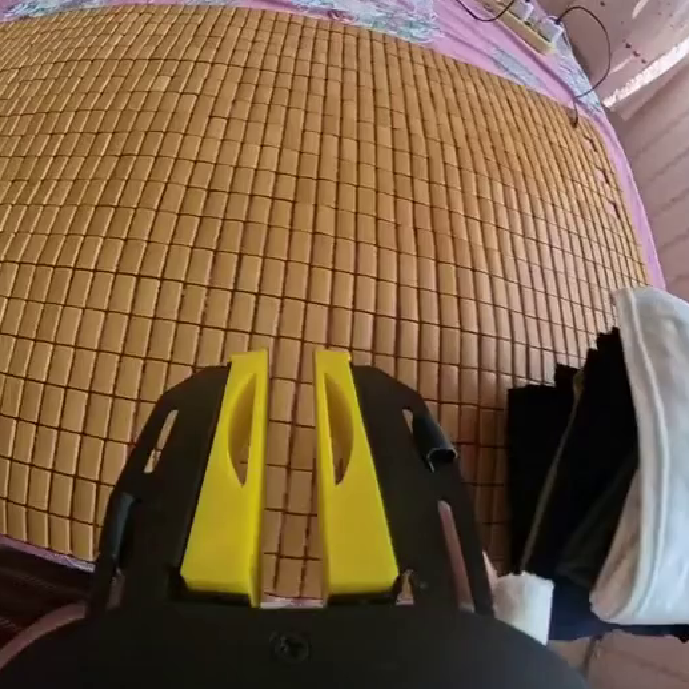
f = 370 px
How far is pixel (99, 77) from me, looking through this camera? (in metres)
0.386 metres, roughly.
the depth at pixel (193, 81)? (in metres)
About 0.418 metres.
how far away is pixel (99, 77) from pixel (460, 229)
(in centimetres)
Around 55.4 centimetres.
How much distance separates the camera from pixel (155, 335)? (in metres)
Approximately 0.325 metres.
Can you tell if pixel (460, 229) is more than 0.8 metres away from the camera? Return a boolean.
False
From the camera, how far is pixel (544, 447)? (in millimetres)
It's roughly 339 millimetres from the lens.
